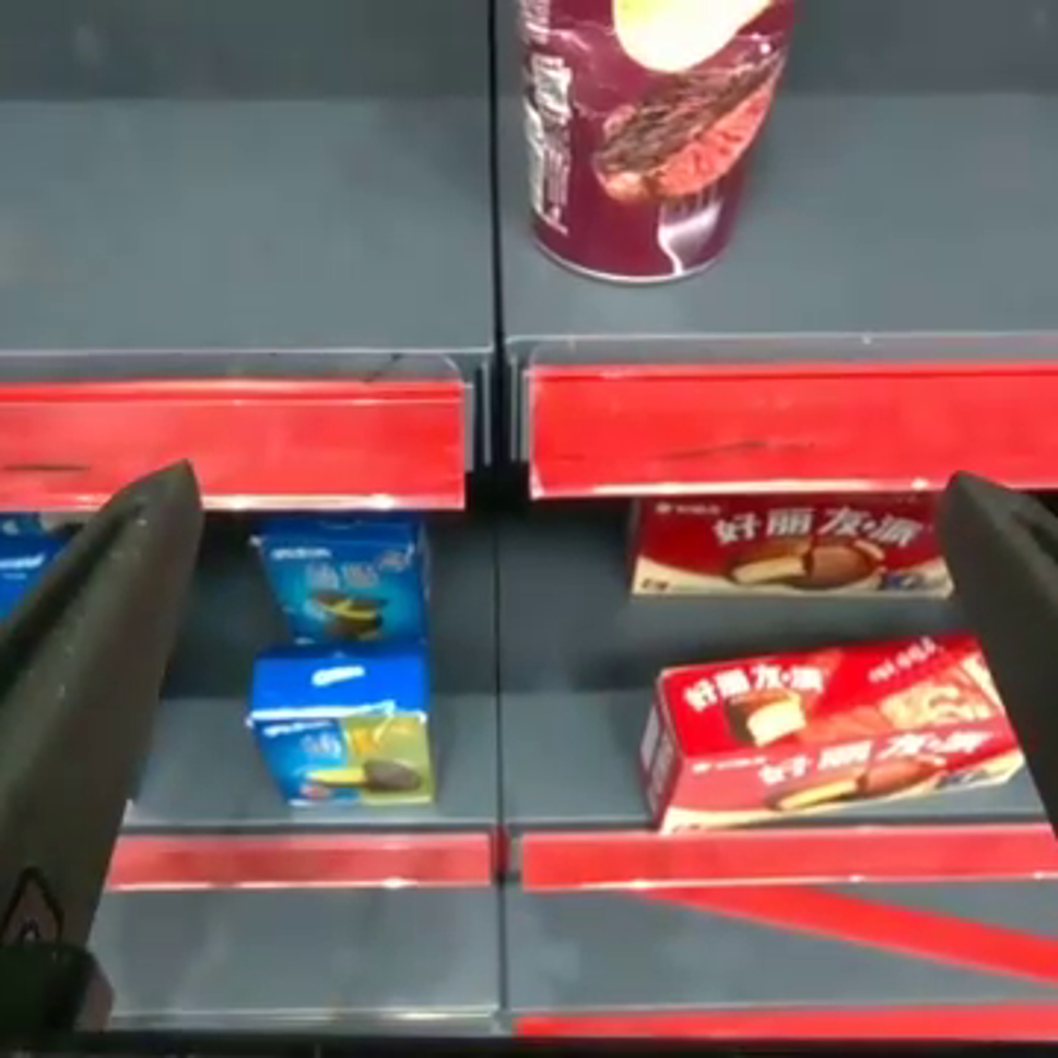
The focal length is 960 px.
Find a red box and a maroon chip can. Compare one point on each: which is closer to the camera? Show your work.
Red box: at (789, 736), depth ~ 55.2 cm
Maroon chip can: at (650, 72), depth ~ 29.0 cm
Compare the depths: 29.0 < 55.2
Closer: maroon chip can
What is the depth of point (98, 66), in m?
0.405
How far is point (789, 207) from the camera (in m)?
0.374
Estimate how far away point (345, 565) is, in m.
0.597
